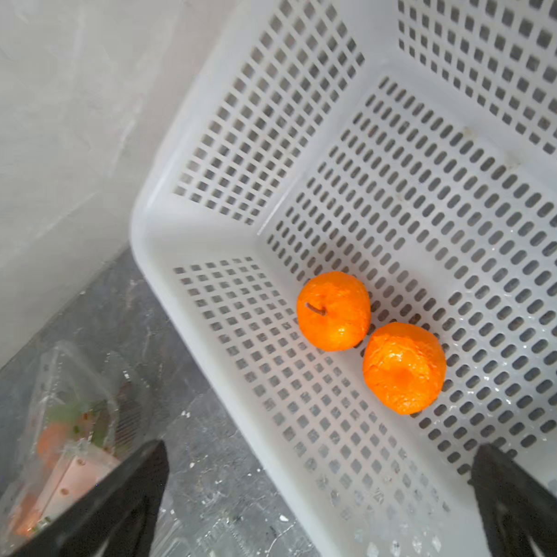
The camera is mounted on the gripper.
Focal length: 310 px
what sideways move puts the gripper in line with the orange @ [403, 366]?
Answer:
For the fingers to line up with the orange @ [403, 366], the hand should shift 5.1cm to the right.
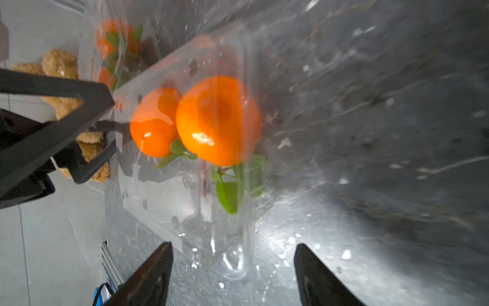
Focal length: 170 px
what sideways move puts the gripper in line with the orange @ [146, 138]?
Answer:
For the fingers to line up with the orange @ [146, 138], the hand should shift 8.2cm to the left.
